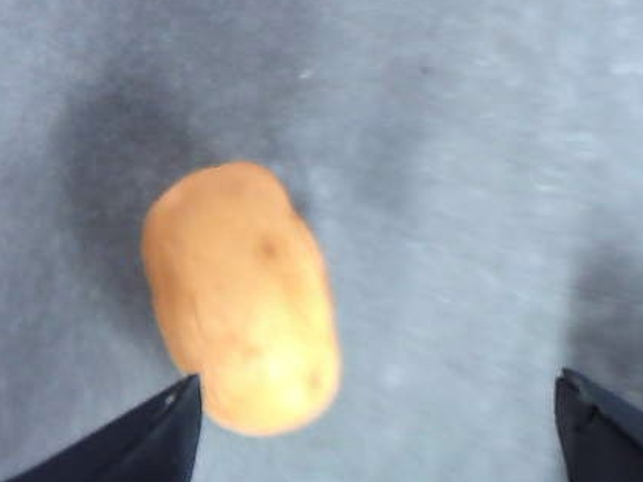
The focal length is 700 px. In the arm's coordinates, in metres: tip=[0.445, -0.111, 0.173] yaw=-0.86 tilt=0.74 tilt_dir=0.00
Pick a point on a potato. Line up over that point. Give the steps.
Potato: pixel (236, 275)
Spot straight below the gripper: (170, 391)
Gap right in the picture ≈ 0.005 m
Gap up in the picture ≈ 0.037 m
Picture right, in the arm's axes = (cos(yaw), sin(yaw)) = (cos(-0.86), sin(-0.86)) = (0.652, -0.758)
Picture up, in the arm's axes = (-sin(yaw), cos(yaw)) = (0.758, 0.652)
Move = gap right × picture right + gap up × picture up = 0.005 × (0.652, -0.758) + 0.037 × (0.758, 0.652) = (0.031, 0.020) m
Target = tip + move = (0.445, -0.111) + (0.031, 0.020) = (0.476, -0.091) m
Length of the move = √(0.031² + 0.020²) = 0.037 m
Lined up before moving (within 0.02 m)? 0.037 ≥ 0.02, so no
